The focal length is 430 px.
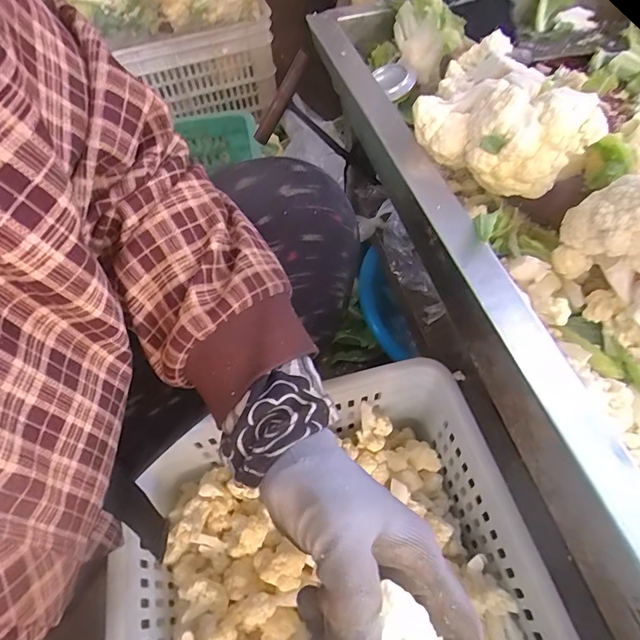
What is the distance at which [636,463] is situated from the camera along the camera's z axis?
0.272 m

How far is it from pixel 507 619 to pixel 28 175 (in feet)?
1.605

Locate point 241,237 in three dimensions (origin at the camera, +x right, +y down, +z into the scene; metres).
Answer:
(-0.050, -0.053, 0.278)

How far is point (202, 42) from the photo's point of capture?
90.3 centimetres

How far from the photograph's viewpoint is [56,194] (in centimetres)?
16.5

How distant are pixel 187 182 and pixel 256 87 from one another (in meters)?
0.955

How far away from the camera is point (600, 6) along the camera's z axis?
427mm

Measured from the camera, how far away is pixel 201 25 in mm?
875

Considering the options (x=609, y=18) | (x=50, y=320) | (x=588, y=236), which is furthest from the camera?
(x=609, y=18)

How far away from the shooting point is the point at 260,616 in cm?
41.1

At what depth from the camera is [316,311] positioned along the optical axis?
351mm

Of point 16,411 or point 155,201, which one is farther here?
point 155,201

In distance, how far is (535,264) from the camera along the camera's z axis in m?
0.332

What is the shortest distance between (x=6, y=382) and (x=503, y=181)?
1.118 ft

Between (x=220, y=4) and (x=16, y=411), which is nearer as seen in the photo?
(x=16, y=411)

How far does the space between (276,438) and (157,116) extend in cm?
19.5

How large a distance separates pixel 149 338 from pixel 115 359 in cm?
2.7

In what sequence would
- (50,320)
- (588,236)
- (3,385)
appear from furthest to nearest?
1. (588,236)
2. (50,320)
3. (3,385)

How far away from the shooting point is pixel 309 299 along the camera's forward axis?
0.342m

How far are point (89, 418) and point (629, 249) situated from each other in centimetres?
33.3

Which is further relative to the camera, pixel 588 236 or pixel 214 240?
pixel 588 236

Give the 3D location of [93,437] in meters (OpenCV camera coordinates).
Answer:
(-0.119, 0.062, 0.228)

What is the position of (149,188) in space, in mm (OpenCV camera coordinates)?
(-103, -79, 261)
